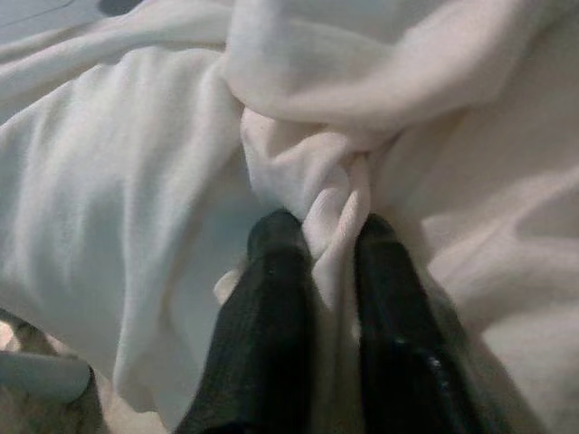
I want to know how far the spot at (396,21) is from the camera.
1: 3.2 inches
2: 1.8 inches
1
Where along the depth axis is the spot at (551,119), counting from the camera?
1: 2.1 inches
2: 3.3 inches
2
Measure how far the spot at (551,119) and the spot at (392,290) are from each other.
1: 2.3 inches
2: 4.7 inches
1
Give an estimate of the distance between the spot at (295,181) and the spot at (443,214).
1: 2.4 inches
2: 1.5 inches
2
